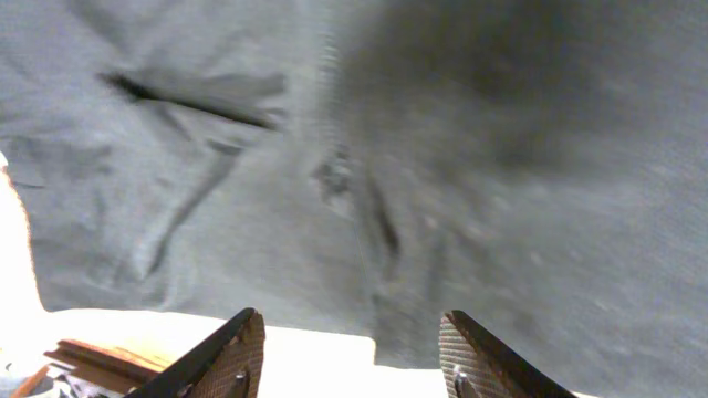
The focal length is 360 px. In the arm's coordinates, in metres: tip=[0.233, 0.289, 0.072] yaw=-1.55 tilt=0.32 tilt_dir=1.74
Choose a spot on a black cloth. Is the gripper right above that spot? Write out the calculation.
Black cloth: pixel (355, 166)
Where the gripper would land: (408, 196)
Gap right in the image ~ -0.026 m
Gap up in the image ~ 0.011 m
Image right, in the arm's axes = (cos(yaw), sin(yaw)) = (cos(-1.55), sin(-1.55)) = (0.021, -1.000)
Image up, in the arm's axes = (-sin(yaw), cos(yaw)) = (1.000, 0.021)
Move = gap right * image right + gap up * image up = -0.026 * (0.021, -1.000) + 0.011 * (1.000, 0.021) = (0.010, 0.026) m
Target = tip + move = (0.233, 0.289) + (0.010, 0.026) = (0.243, 0.315) m
Distance to move = sqrt(0.010**2 + 0.026**2) = 0.028 m
Lined up (within 0.02 m)? 0.028 >= 0.02, so no
